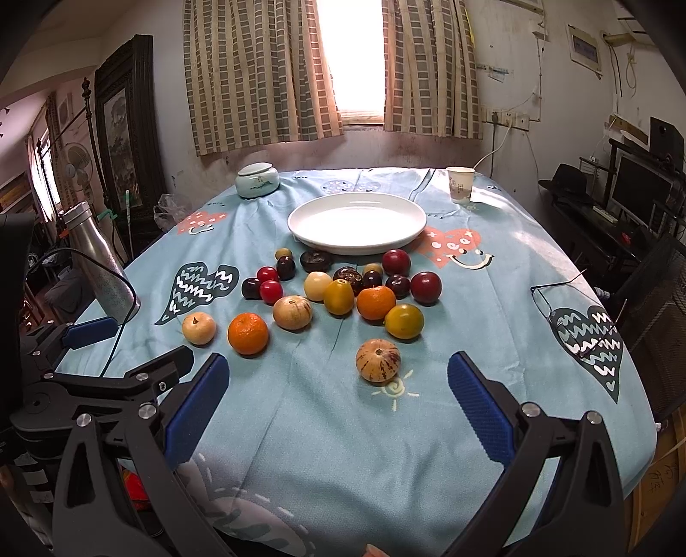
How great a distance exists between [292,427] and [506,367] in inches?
8.61

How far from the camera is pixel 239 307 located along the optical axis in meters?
0.346

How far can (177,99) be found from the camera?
1.127 metres

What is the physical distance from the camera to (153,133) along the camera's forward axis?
1218 millimetres

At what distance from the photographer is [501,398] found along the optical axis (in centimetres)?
7.1

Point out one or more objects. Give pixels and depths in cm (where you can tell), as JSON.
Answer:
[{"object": "pale round fruit", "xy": [198, 328], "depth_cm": 28.1}, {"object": "empty white plate", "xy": [357, 223], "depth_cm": 51.2}, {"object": "striped melon-like fruit", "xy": [378, 360], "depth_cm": 22.5}, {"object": "steel bottle", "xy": [103, 259]}, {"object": "monitor desk", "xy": [635, 202]}]

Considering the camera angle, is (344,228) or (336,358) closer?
(336,358)

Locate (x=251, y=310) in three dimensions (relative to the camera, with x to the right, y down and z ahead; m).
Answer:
(-0.118, 0.041, 0.336)

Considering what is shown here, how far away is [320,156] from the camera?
1292mm

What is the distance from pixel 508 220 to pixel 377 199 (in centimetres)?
29.7

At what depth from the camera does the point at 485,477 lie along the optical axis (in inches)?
5.42

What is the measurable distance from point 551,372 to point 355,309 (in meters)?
0.251

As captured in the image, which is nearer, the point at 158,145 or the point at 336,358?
the point at 336,358

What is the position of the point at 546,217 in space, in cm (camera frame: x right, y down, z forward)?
(121.2, -36.8, 116.3)

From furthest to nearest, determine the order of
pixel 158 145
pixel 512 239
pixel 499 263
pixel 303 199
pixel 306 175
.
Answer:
pixel 158 145
pixel 306 175
pixel 303 199
pixel 512 239
pixel 499 263

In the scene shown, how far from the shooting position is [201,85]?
3.411 ft

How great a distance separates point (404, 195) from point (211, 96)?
1270 mm

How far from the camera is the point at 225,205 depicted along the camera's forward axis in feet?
2.303
